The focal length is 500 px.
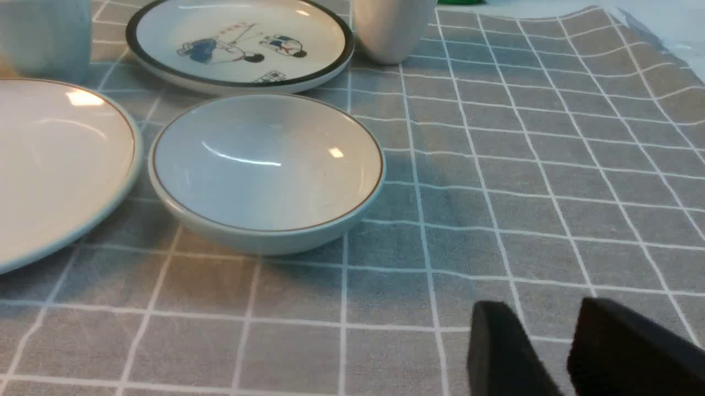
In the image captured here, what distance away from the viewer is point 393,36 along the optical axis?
1.440ft

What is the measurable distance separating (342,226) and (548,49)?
39.3cm

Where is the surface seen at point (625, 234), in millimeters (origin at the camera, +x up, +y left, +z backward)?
(-18, -174, -334)

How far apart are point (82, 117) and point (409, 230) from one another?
0.230m

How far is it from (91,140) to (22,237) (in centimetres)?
8.4

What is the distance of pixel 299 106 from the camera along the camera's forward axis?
32.6 cm

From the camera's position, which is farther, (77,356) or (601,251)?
(601,251)

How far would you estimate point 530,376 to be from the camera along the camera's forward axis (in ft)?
0.267

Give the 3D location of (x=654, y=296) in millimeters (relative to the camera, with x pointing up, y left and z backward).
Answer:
(-53, -172, -296)

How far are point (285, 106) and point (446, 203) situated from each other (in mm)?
125

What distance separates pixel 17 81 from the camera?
0.346 metres

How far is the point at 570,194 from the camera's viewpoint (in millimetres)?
358

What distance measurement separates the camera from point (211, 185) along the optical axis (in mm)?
299

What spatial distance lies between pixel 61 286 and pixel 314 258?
0.130 metres

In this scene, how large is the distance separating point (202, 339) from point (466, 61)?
0.373 metres

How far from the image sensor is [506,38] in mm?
542

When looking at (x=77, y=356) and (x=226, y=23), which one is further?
(x=226, y=23)

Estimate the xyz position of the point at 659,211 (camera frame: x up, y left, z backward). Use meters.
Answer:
(-0.003, -0.209, -0.355)

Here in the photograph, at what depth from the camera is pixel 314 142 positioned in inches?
12.86

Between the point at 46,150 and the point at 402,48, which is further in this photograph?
the point at 402,48

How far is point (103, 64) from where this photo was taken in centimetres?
40.9

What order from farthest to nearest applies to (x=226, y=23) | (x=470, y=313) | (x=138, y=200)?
(x=226, y=23) > (x=138, y=200) > (x=470, y=313)

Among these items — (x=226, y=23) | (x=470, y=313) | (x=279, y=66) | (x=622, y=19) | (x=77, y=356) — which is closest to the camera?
(x=77, y=356)
